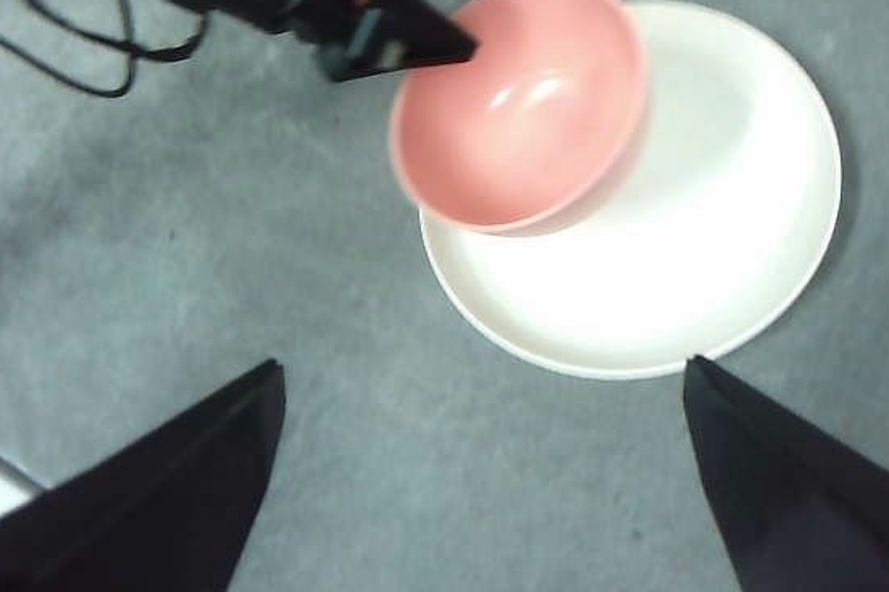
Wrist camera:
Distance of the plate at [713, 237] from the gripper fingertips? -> 25.4 centimeters.
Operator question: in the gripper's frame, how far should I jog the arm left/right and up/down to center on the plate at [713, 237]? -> Right: 11.0 centimeters / down: 6.9 centimeters.
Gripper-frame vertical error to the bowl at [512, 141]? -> Down: 2.9 centimeters.
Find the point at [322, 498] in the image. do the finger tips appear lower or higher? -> Higher.
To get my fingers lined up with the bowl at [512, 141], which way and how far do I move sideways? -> Right: 1.4 centimeters.
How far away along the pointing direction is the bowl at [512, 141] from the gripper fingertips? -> 24.9 centimeters.
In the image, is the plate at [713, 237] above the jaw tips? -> Yes.
